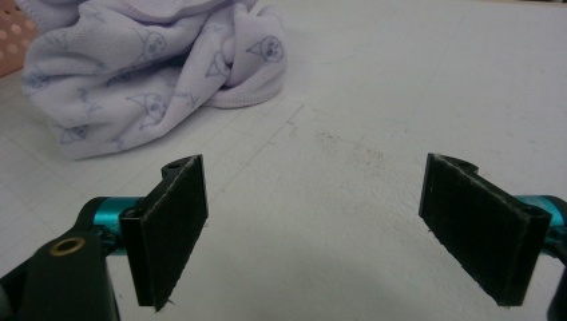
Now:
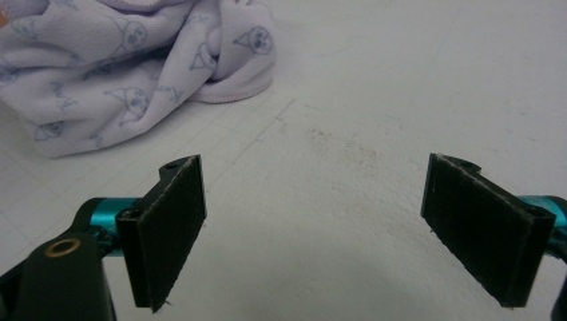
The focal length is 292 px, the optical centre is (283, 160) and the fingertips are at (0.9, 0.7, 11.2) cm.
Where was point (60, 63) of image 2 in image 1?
[87, 71]
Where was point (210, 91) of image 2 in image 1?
[224, 97]
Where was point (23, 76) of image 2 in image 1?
[53, 84]
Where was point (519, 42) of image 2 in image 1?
[520, 49]
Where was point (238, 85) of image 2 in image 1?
[251, 91]
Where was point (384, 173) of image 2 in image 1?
[390, 173]
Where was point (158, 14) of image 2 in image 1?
[176, 24]
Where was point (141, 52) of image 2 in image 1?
[158, 61]
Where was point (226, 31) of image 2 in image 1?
[240, 40]
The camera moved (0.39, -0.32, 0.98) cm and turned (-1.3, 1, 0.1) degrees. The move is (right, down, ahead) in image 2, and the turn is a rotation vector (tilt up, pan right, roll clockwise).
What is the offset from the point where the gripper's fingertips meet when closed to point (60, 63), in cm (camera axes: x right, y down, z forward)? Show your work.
In image 1: (87, 71)
Lens distortion: small
Without the rotation = (87, 71) rotated by (1.3, -1, -0.1) degrees = (78, 63)
Parallax in x = 78 − 60 = 18 px
Pixels from centre = 78 − 283 = -205 px
Depth = (focal length × move right − pixels from centre × move ahead) ÷ parallax = (292 × 0.39 − (-205) × 0.98) ÷ 18 = (113.88 − (-200.9)) ÷ 18 = 314.78 ÷ 18 = 17.5 cm
Right of the camera ≈ -13.5 cm
Down from the camera ≈ -5.9 cm
Offset = (right, down, depth) − fingertips = (-13.5, -5.9, 17.5) − (0.9, 0.7, 11.2) = (-14.4, -6.6, 6.3) cm
Would the fingertips close on that exact spot? no
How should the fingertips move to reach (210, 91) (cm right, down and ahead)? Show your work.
In image 1: (224, 97)
Lens distortion: small
Without the rotation = (224, 97) rotated by (1.3, -1, -0.1) degrees = (218, 90)
Parallax in x = 218 − 210 = 8 px, too small to triangulate
Depth by eye ≈ 21.8 cm
Right of the camera = (x − centre x) × depth ÷ focal length = (210 − 283) × 21.8 ÷ 292 = -5.5 cm
Down from the camera = (y − centre y) × depth ÷ focal length = (91 − 160) × 21.8 ÷ 292 = -5.2 cm
Offset = (right, down, depth) − fingertips = (-5.5, -5.2, 21.8) − (0.9, 0.7, 11.2) = (-6.4, -5.9, 10.6) cm
Would the fingertips close on that exact spot? no
